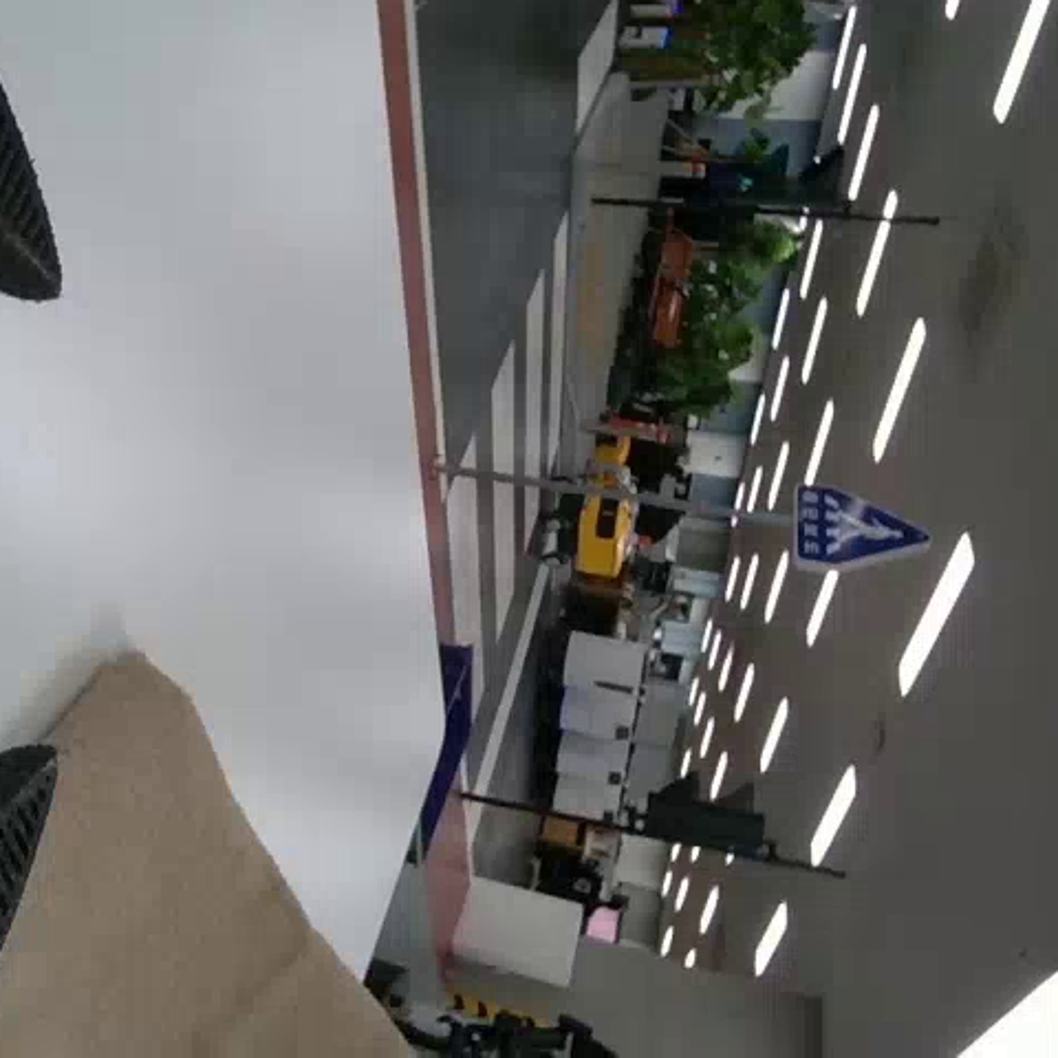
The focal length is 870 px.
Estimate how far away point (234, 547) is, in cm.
46.8
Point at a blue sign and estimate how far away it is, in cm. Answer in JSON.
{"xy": [840, 530], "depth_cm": 335.3}
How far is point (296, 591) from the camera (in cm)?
55.5
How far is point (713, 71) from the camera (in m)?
7.858
